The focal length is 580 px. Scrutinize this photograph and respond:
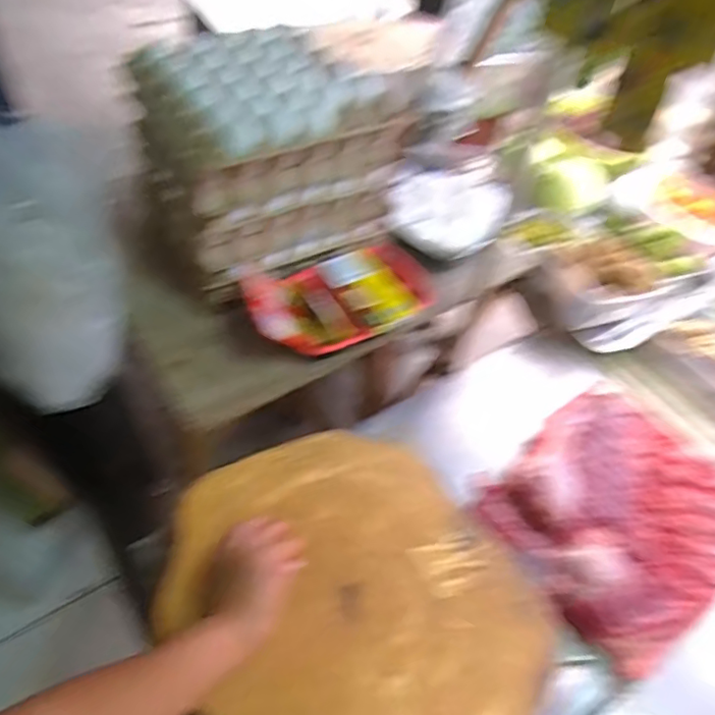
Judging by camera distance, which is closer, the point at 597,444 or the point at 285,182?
the point at 285,182

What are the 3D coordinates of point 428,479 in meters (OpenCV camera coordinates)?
(0.089, 0.153, 0.736)

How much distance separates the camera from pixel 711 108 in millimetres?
475

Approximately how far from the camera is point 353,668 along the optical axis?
23.19 inches

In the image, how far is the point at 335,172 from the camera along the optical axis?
75.5cm

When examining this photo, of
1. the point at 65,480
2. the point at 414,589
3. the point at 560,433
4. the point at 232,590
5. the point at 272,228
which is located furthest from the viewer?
the point at 65,480

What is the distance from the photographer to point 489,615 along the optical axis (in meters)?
0.65

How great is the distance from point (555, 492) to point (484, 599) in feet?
0.68

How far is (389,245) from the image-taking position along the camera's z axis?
881 mm

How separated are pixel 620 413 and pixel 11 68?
2590 mm

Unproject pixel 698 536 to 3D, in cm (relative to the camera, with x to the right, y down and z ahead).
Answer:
(45.5, 23.9, 78.6)

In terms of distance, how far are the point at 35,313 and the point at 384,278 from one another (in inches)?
17.35

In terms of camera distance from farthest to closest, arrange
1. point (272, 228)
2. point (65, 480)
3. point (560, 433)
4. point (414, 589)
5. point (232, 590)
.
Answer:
point (65, 480) → point (560, 433) → point (272, 228) → point (414, 589) → point (232, 590)

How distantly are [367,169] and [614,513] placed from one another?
557 mm

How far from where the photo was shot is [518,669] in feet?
2.01

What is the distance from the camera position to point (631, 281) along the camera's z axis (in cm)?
104.3

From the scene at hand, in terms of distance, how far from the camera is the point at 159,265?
2.949 ft

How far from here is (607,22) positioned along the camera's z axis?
51.6 cm

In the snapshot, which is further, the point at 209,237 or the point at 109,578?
the point at 109,578

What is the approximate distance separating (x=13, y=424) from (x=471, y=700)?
1.00m

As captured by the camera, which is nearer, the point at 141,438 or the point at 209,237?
the point at 209,237

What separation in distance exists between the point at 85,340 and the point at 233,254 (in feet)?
0.72

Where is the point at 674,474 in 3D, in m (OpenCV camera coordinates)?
(0.446, 0.164, 0.825)
